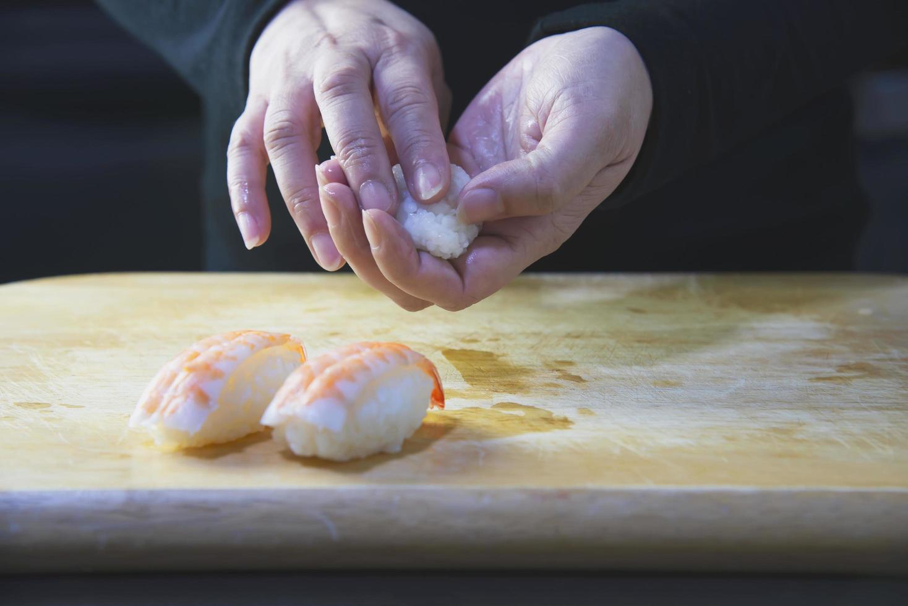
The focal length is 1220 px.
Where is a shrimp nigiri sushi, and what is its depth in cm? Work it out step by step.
Position in the image: (354, 402)
Opposite edges: (263, 423), (438, 378)
Apparent span = sqrt((438 - 263)^2 + (423 - 378)^2) = 181 px
True span: about 5.9 cm
Distance = focal length * true span / apparent span = 1220 * 5.9 / 181 = 39.8 cm
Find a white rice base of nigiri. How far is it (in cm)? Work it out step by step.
Position in the image: (227, 401)
Opposite edges: (154, 443), (298, 361)
Apparent span = sqrt((298 - 154)^2 + (443 - 361)^2) = 166 px
True span: about 5.5 cm
Distance = focal length * true span / apparent span = 1220 * 5.5 / 166 = 40.4 cm
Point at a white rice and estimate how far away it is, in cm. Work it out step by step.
Position in the image: (359, 419)
Opposite edges: (277, 441), (432, 392)
Apparent span = sqrt((432 - 277)^2 + (441 - 392)^2) = 163 px
True span: about 5.3 cm
Distance = focal length * true span / apparent span = 1220 * 5.3 / 163 = 39.7 cm
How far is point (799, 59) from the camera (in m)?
0.572
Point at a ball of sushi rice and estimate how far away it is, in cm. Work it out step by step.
Position in the image: (436, 217)
Opposite edges: (397, 164), (462, 253)
Apparent span = sqrt((462 - 397)^2 + (253 - 164)^2) = 110 px
True span: about 4.2 cm
Distance = focal length * true span / apparent span = 1220 * 4.2 / 110 = 46.6 cm
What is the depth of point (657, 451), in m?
0.404
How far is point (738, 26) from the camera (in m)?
0.550
